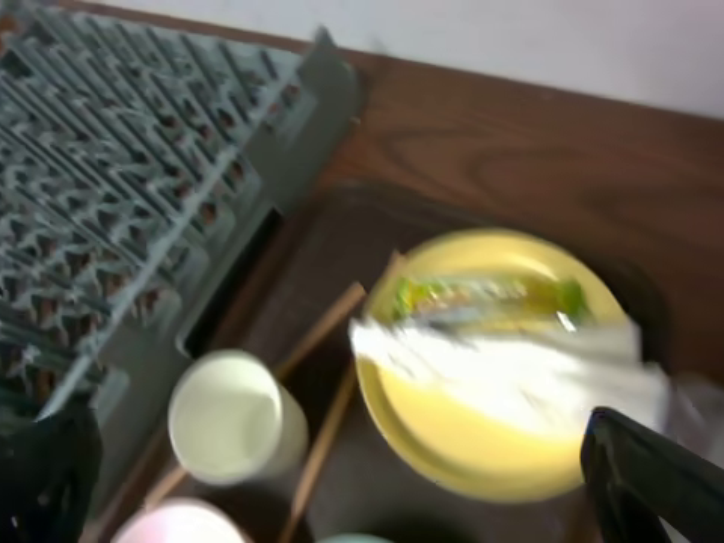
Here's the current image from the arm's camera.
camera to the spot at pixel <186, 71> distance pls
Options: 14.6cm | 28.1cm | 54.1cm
54.1cm
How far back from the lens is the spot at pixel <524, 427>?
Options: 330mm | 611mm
330mm
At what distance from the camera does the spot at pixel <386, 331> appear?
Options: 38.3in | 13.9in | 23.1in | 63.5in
13.9in
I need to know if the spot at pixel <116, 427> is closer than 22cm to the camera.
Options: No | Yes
No
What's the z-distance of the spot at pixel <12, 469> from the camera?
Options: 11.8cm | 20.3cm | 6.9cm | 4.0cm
6.9cm
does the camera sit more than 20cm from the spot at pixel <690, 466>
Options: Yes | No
No
